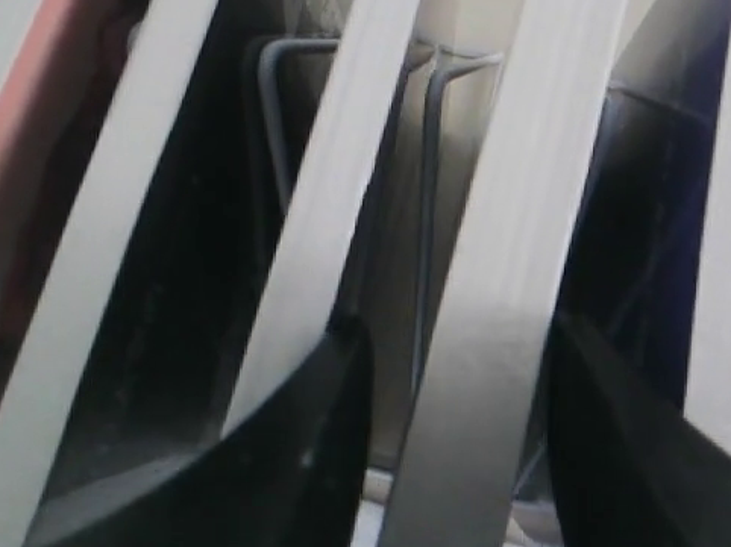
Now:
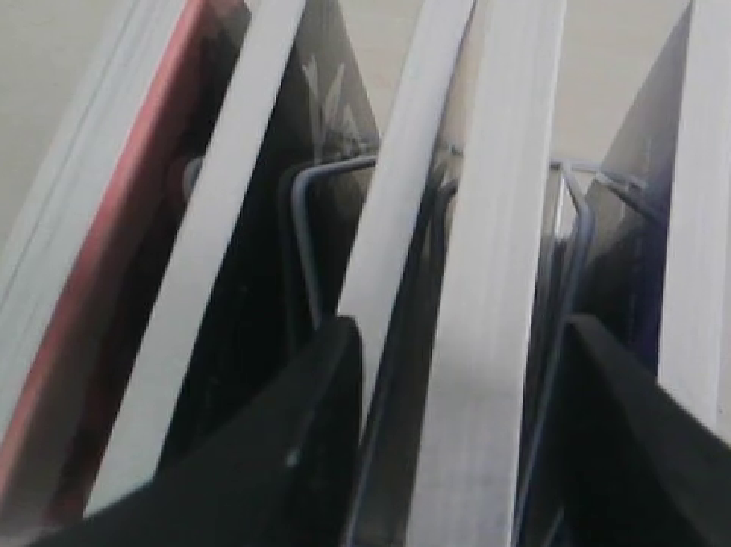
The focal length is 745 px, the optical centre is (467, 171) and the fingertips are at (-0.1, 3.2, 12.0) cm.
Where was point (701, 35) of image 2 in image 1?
out of view
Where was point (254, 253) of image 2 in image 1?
[207, 137]
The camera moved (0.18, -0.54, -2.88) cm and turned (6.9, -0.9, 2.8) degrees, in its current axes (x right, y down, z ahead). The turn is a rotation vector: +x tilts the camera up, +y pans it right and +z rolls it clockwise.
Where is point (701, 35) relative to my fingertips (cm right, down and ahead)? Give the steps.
Match in image 1: out of view, so can't triangulate
Depth by eye ≈ 17.0 cm
Right of the camera = (x − centre x) × depth / focal length = (701 − 467) × 17.0 / 745 = 5.3 cm
Down from the camera = (y − centre y) × depth / focal length = (35 − 171) × 17.0 / 745 = -3.1 cm
Offset = (right, down, depth) − fingertips = (5.3, -3.1, 17.0) − (-0.1, 3.2, 12.0) = (5.4, -6.3, 5.0) cm
If I closed now, would that point be between the fingertips? no
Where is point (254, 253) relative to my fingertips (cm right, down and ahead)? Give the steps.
Match in image 1: (207, 137)
Lens distortion: small
With the camera's turn undone = (207, 137) rotated by (-6.9, 0.9, -2.8) degrees = (220, 239)
Parallax in x = 220 − 254 = -34 px
Pixels from centre = 220 − 467 = -247 px
Depth = (focal length × move right − pixels from centre × move ahead) / parallax = (745 × 0.18 − (-247) × (-2.88)) / (-34) = (134.1 − 711.36) / (-34) = -577.26 / (-34) = 17.0 cm
Right of the camera = (x − centre x) × depth / focal length = (254 − 467) × 17.0 / 745 = -4.9 cm
Down from the camera = (y − centre y) × depth / focal length = (253 − 171) × 17.0 / 745 = 1.9 cm
Offset = (right, down, depth) − fingertips = (-4.9, 1.9, 17.0) − (-0.1, 3.2, 12.0) = (-4.8, -1.3, 5.0) cm
If I closed now, would that point be between the fingertips? no
